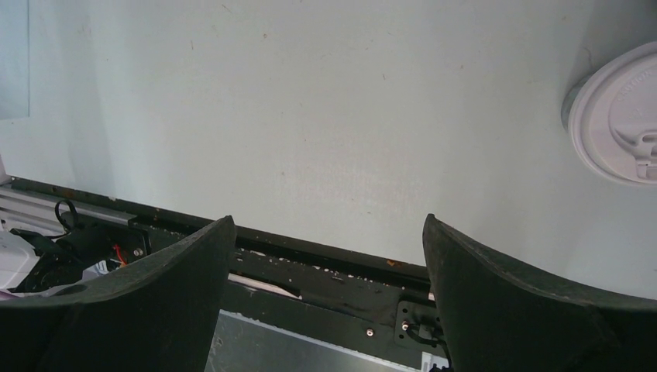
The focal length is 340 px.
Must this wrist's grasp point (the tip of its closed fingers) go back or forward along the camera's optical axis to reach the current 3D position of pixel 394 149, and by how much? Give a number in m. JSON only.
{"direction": "forward", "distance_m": 0.215}

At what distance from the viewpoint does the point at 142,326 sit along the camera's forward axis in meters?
0.07

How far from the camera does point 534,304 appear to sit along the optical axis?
6.8cm

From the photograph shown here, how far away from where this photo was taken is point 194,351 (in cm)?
10.4

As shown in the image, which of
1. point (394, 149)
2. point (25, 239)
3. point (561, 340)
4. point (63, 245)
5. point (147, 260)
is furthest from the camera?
point (63, 245)

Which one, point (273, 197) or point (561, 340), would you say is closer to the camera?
point (561, 340)

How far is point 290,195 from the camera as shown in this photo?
42.9cm

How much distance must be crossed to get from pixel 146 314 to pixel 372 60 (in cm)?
32.3

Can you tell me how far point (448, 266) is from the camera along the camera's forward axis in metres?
0.12

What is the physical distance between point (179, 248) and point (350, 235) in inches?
12.72

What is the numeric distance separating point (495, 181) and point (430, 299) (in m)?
0.16

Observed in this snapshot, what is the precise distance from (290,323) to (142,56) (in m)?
0.42

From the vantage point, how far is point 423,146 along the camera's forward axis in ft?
1.16

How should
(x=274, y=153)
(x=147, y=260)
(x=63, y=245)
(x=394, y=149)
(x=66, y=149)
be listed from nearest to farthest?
(x=147, y=260) < (x=394, y=149) < (x=274, y=153) < (x=63, y=245) < (x=66, y=149)

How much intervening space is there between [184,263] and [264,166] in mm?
339

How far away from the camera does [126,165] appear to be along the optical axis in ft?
1.70

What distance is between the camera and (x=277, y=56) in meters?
0.38

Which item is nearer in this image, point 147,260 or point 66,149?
point 147,260

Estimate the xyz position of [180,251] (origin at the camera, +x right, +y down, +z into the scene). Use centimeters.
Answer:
(-4.6, 2.0, 10.2)

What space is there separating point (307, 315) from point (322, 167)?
0.716 ft

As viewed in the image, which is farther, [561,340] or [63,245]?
[63,245]

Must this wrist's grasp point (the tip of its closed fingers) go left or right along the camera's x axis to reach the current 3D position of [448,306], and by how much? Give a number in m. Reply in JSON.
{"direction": "right", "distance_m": 0.043}

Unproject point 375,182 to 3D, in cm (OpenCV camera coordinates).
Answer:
(5.0, -0.4, 38.4)

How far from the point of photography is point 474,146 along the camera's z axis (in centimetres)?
33.5

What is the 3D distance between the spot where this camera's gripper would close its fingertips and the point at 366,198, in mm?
247

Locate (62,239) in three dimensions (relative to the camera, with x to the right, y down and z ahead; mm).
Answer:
(-420, 84, 516)

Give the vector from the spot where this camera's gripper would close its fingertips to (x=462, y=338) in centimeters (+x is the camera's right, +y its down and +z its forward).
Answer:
(4.3, 3.1, -4.4)
